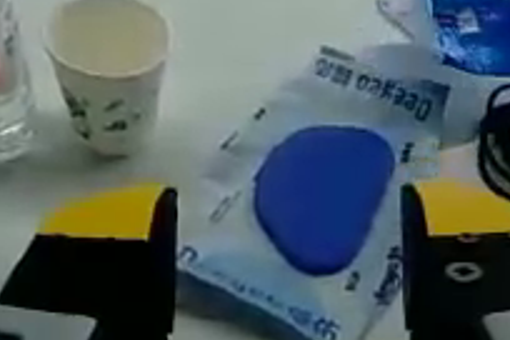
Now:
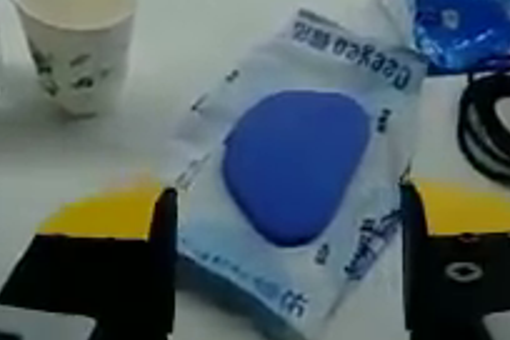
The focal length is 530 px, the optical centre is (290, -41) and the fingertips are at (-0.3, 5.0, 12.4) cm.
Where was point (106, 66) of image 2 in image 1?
[138, 110]
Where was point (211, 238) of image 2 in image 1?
[244, 269]
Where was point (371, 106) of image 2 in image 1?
[394, 139]
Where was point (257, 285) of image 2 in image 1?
[290, 313]
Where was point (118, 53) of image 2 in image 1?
[149, 98]
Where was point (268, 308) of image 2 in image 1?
[301, 334]
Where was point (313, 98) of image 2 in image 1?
[338, 133]
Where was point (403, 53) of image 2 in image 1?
[423, 86]
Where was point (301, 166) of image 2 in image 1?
[328, 199]
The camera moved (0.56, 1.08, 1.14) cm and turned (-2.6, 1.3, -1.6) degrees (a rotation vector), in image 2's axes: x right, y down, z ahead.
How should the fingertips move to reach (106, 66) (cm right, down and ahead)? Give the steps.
Same point in image 1: (138, 110)
Lens distortion: too large to triangulate
Depth ≈ 26.2 cm
Right of the camera ≈ -9.7 cm
Down from the camera ≈ 5.6 cm
Offset = (right, down, depth) - fingertips = (-9.7, 5.6, 26.2) - (-0.3, 5.0, 12.4) = (-9.4, 0.6, 13.8) cm
Would the fingertips close on that exact spot? no
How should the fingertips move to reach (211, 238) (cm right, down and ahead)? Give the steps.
Same point in image 1: (244, 269)
Lens distortion: too large to triangulate
Depth ≈ 22.5 cm
Right of the camera ≈ -3.8 cm
Down from the camera ≈ 13.3 cm
Offset = (right, down, depth) - fingertips = (-3.8, 13.3, 22.5) - (-0.3, 5.0, 12.4) = (-3.5, 8.3, 10.1) cm
Would the fingertips close on that exact spot? no
